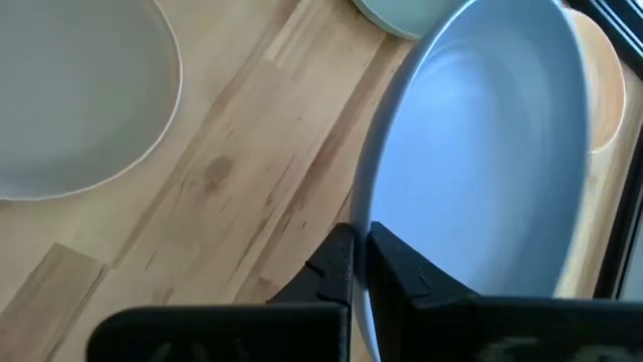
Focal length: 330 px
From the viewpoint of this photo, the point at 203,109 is 271 millimetres away.
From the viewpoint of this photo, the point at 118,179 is 245 millimetres away.
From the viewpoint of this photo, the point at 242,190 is 277 millimetres away.
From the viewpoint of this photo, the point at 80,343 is 229 millimetres away.
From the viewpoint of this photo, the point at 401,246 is 85 millimetres away.
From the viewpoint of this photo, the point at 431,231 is 157 millimetres away.
